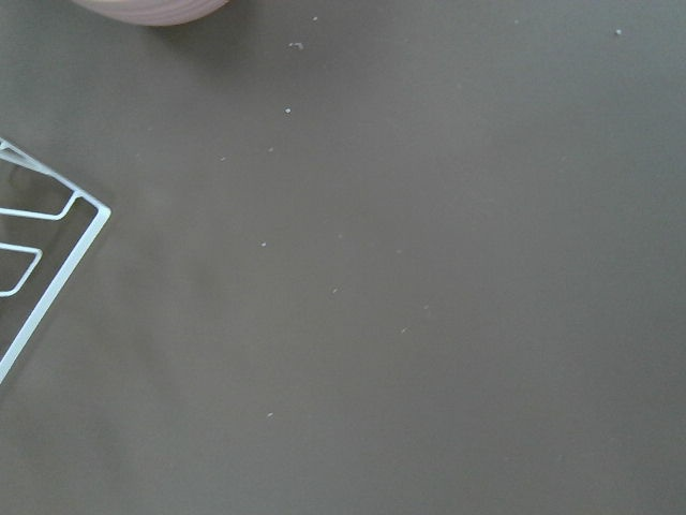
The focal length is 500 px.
**Question:** Could you work out the distance between the spot at (225, 30) and the spot at (196, 170), in metres?
**Answer:** Around 0.117m

**Question:** What depth would a depth sensor at the camera report for the spot at (225, 30), in metres?
**Answer:** Around 0.405m

**Question:** What is the depth value of the spot at (282, 459), in metres?
**Answer:** Around 0.376m

